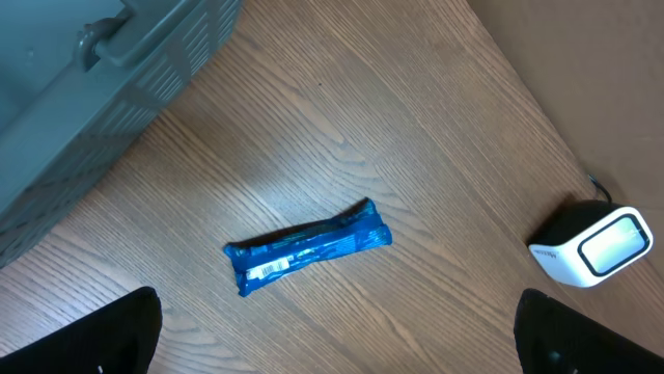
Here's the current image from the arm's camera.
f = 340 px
**Question:** How deep is the blue wrapper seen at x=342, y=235 relative to the fingertips, in the gripper's pointing direction in cm?
**Answer:** 26.3 centimeters

**Question:** For a straight-on approach to the grey bin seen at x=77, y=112, what lateral and vertical repositioning does the gripper need first in cm?
**Answer:** left: 12.4 centimeters, up: 3.4 centimeters

**Question:** Forward distance along the gripper's pointing direction, fingertips to the grey bin in cm?
**Answer:** 9.0 centimeters

**Question:** Left of the end effector or right of it, where's the blue wrapper?
**Answer:** right

